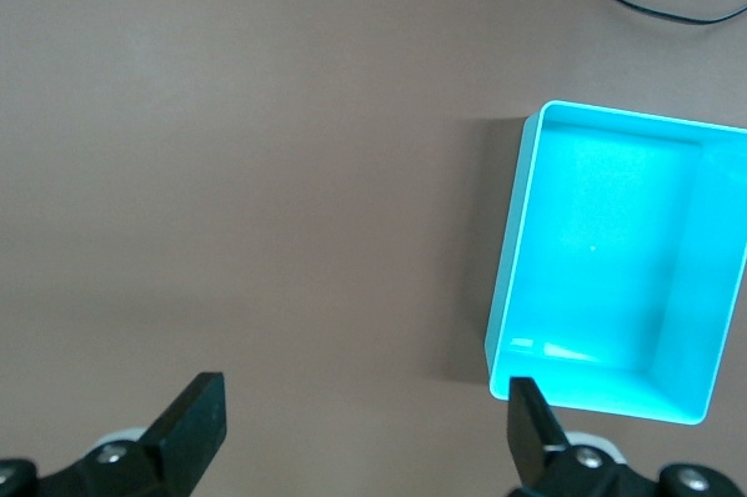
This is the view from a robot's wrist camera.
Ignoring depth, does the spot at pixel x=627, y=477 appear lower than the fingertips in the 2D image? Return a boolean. True
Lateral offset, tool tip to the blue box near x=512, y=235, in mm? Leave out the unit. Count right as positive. 136
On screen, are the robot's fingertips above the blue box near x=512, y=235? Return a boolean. False
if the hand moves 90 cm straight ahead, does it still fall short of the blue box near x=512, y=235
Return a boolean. False
